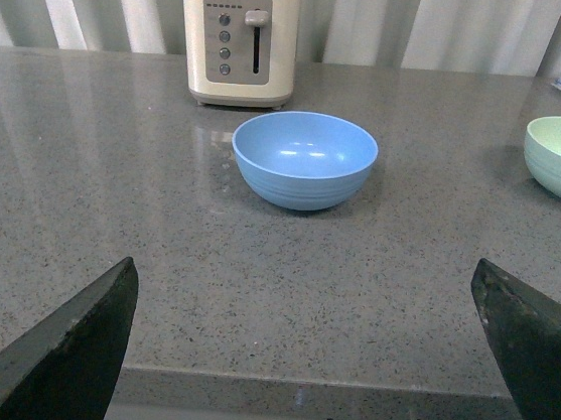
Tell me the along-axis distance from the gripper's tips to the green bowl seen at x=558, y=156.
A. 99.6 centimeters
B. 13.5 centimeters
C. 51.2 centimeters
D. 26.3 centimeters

D

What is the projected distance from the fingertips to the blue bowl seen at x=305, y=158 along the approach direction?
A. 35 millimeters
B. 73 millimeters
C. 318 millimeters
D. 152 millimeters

C

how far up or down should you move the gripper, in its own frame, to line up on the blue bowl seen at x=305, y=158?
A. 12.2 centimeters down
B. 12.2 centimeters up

A

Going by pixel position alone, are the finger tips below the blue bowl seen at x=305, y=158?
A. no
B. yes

B

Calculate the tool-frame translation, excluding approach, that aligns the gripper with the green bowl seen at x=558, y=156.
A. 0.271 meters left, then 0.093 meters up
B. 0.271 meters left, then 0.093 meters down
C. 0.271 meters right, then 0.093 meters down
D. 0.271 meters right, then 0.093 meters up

C

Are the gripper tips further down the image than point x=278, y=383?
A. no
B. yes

A

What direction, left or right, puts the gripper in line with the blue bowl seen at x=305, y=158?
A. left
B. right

B

